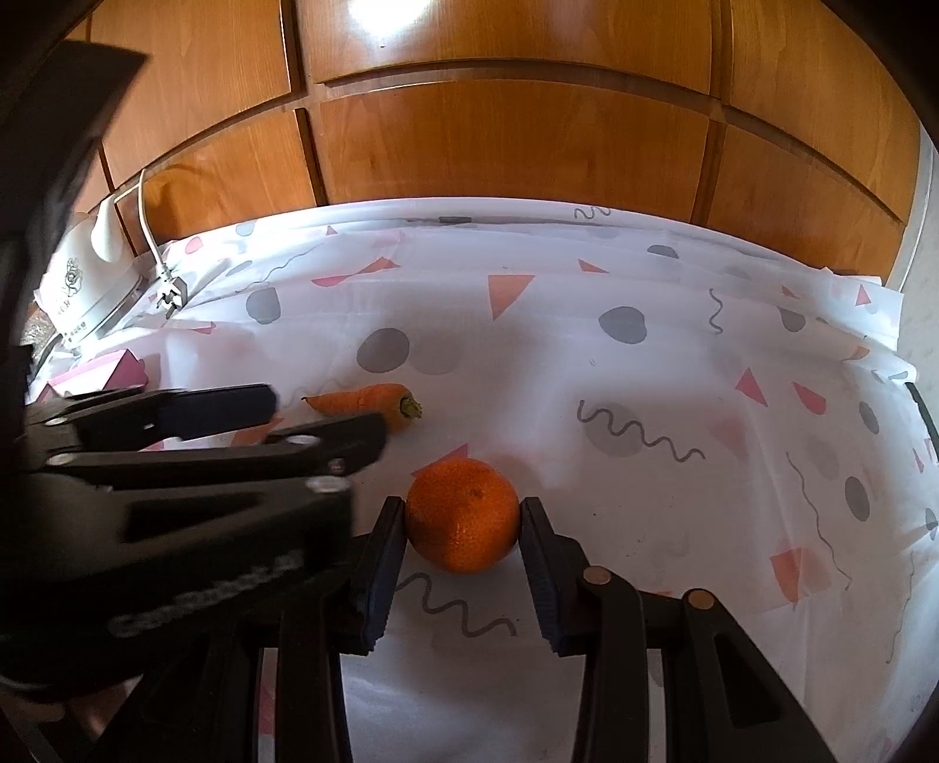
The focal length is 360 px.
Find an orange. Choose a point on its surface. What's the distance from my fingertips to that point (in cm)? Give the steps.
Where the fingertips would meet: at (463, 509), depth ~ 12.9 cm
Orange: at (463, 514), depth ~ 10.4 cm
Ahead = object depth - fingertip depth = 10.4 - 12.9 = -2.5 cm
Right of the fingertips ~ 0.0 cm
Down from the fingertips ~ -0.6 cm
Total distance = sqrt(ahead**2 + right**2 + down**2) = sqrt((-2.5)**2 + 0.0**2 + (-0.6)**2) = 2.6 cm
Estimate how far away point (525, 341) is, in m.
0.193
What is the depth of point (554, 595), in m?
0.073
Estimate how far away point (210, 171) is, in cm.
27.3
